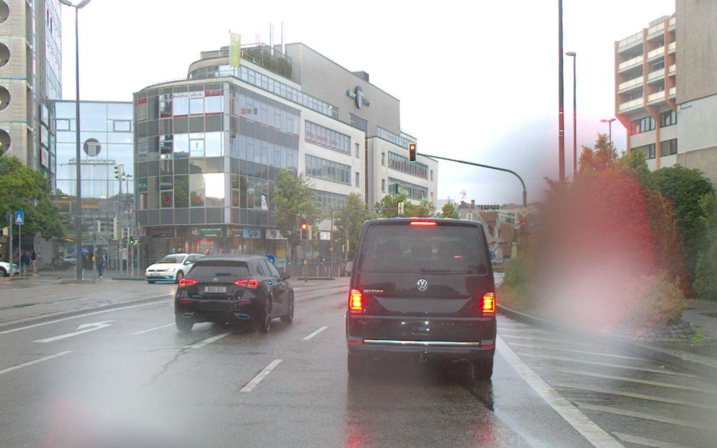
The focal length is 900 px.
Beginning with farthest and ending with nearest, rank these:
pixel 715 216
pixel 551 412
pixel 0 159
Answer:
1. pixel 0 159
2. pixel 715 216
3. pixel 551 412

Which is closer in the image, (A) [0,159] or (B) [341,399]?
(B) [341,399]

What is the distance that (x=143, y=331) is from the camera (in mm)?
17246

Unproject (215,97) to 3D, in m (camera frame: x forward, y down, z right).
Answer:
(79.70, -10.71, -12.67)

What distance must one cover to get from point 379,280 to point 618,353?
18.4ft

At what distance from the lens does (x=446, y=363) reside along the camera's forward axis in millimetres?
10609

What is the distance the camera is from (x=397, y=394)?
34.6 feet

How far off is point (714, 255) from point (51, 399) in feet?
69.1

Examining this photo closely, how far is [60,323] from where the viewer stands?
18.7m

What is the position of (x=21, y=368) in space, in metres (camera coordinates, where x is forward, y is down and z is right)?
(11.64, 1.81, -4.44)

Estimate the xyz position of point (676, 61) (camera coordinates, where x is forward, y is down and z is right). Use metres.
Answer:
(32.12, -5.43, 11.19)

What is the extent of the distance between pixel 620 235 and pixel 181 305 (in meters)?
8.71

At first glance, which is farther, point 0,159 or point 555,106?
point 0,159

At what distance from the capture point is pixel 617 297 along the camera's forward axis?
16765mm

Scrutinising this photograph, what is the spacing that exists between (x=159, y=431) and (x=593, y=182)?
13.1m

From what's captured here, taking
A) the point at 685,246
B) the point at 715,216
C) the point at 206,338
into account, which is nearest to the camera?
the point at 206,338

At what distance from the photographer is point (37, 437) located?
7.45 m

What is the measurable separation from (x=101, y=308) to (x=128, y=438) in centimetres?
1689

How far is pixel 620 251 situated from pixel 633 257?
0.28 meters

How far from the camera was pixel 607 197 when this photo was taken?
60.2ft

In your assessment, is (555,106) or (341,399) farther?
(555,106)

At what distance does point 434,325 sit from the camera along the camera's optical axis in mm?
10610

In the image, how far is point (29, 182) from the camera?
69003mm
